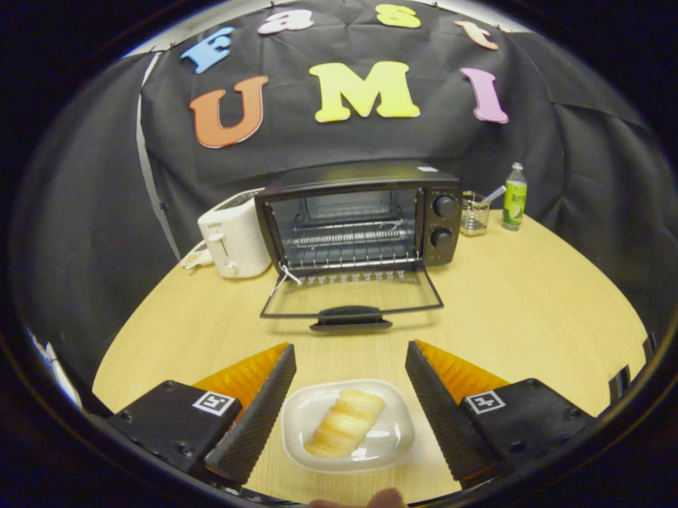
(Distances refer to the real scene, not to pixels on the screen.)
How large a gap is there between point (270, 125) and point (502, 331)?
84.6 cm

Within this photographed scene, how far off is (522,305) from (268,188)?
19.14 inches

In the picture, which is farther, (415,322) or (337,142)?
(337,142)

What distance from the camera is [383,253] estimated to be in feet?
1.323

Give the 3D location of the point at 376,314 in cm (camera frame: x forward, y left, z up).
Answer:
(26.3, -4.4, -8.4)

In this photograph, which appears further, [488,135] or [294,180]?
[488,135]

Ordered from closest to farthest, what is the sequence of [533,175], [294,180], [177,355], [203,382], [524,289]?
[203,382] < [177,355] < [524,289] < [294,180] < [533,175]

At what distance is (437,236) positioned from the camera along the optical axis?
33.9cm

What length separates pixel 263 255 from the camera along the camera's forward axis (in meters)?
0.437

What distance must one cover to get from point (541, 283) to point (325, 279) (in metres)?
0.415

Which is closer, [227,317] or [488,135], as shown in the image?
[227,317]

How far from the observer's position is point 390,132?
0.623 metres

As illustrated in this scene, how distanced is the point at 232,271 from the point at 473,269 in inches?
18.55

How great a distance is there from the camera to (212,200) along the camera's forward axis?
716 millimetres

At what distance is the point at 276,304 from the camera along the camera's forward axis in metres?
0.363

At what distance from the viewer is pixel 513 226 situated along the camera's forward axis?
0.465 m

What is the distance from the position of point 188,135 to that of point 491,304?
3.429 feet

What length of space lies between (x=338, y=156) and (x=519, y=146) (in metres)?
0.730

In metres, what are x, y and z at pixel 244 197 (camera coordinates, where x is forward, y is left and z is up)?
(0.496, 0.227, 0.154)

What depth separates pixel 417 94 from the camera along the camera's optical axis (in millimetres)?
548

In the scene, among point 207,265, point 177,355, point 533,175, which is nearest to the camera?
point 177,355

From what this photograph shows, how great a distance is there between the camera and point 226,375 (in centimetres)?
9.1

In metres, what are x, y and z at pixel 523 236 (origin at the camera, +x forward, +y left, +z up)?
(0.438, -0.472, 0.055)
